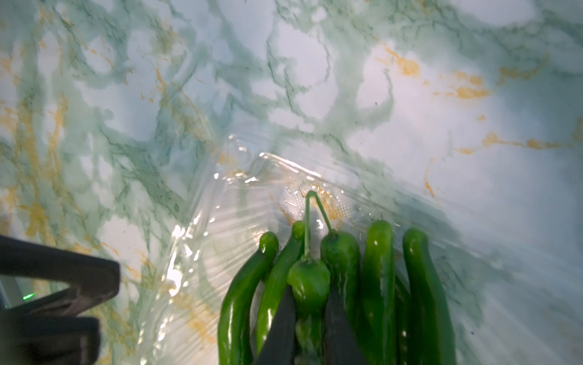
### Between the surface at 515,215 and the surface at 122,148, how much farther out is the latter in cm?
5.3

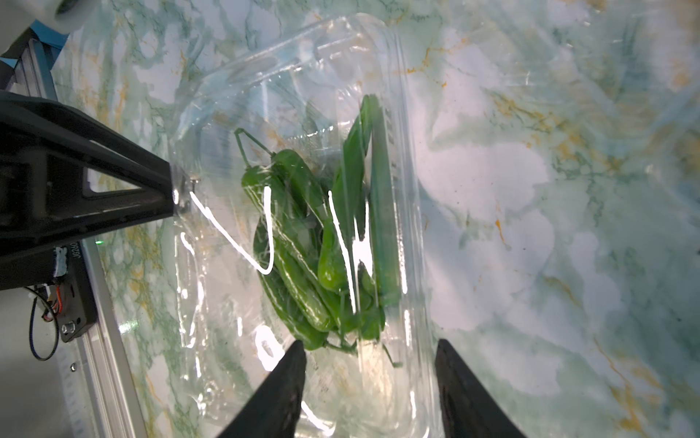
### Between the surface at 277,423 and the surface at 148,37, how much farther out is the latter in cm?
17.1

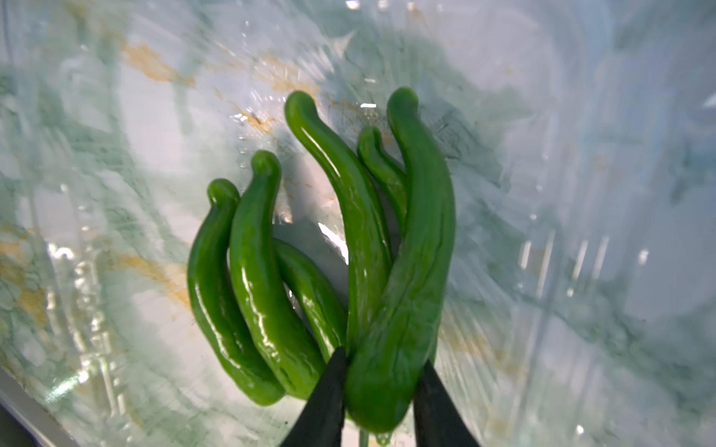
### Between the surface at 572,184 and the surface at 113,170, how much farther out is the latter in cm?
2.8

